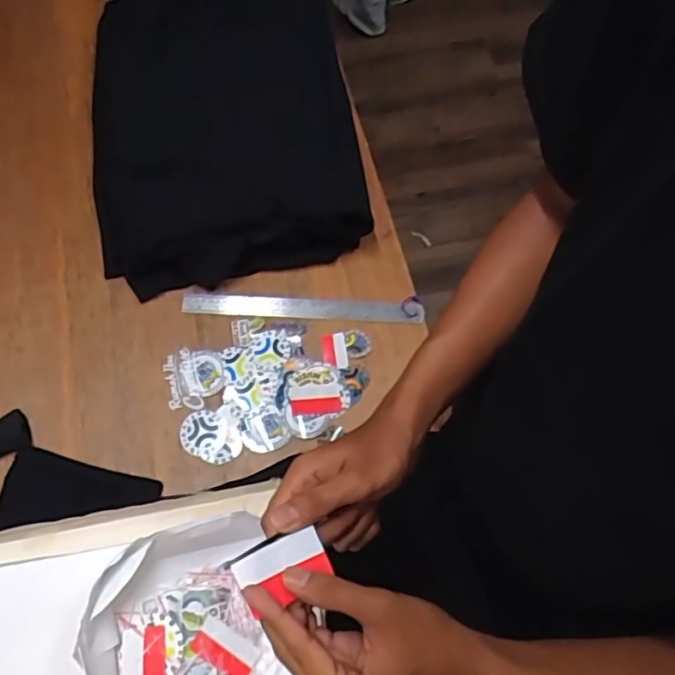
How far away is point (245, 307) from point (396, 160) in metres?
1.26

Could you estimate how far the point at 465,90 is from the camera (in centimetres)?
209.4

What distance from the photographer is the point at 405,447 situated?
42.7cm

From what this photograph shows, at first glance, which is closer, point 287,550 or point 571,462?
point 287,550

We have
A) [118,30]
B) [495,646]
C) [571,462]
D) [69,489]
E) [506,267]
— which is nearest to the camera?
[495,646]

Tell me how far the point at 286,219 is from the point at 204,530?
0.43 meters

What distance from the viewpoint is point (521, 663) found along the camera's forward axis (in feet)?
1.21

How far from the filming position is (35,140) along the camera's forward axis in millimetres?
923

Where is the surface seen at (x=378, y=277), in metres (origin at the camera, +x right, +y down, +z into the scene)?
(0.056, -0.083, 0.850)

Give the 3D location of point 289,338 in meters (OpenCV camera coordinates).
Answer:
(-0.065, 0.003, 0.804)

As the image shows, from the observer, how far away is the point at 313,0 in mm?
1292

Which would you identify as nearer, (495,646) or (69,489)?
(495,646)

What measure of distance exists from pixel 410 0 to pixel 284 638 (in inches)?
93.62

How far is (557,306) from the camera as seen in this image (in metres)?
0.57

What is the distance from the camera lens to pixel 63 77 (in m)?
0.96

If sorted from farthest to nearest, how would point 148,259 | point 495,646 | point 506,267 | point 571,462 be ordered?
point 148,259
point 571,462
point 506,267
point 495,646

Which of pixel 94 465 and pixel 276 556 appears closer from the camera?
pixel 276 556

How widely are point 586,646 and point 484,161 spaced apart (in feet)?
5.80

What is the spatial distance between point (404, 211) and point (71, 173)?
3.711 ft

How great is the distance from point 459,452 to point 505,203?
1.45m

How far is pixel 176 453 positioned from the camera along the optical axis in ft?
2.42

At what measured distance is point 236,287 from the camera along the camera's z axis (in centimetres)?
82.6

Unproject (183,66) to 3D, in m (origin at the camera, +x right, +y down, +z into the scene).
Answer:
(-0.309, -0.538, 1.190)
